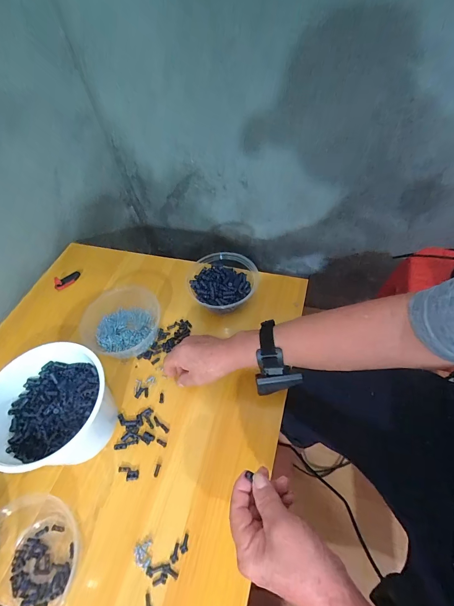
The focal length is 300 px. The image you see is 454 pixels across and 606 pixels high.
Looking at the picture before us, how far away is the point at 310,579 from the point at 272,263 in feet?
2.868

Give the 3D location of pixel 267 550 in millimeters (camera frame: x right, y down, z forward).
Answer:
(36, 220, 260)

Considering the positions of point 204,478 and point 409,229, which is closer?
point 204,478

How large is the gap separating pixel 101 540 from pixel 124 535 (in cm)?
2.8

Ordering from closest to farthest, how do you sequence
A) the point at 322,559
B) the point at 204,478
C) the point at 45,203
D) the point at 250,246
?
the point at 322,559 < the point at 204,478 < the point at 45,203 < the point at 250,246

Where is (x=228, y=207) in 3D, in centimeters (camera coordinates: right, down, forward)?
(0.4, -29.1, 91.6)

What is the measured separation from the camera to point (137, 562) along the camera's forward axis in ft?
1.174

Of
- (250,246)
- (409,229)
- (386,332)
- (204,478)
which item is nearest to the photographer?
(386,332)

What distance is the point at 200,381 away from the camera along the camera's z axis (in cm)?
43.6

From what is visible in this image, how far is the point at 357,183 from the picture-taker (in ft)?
2.368

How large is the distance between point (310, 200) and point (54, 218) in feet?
2.123

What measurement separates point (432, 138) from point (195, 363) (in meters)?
0.670

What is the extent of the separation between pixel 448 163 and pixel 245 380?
0.691 m

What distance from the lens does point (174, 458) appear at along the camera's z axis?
1.405 ft

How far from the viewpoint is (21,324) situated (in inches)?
23.88

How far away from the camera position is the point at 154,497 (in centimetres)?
40.1

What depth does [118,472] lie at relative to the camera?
1.373ft

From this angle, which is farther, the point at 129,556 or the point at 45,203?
the point at 45,203

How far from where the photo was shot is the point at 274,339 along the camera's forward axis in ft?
1.362

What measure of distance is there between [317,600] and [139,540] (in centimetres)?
23.9

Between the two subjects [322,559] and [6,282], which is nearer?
[322,559]

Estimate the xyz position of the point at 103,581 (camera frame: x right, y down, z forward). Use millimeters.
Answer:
(-150, 337, 348)

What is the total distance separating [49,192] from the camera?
2.258ft
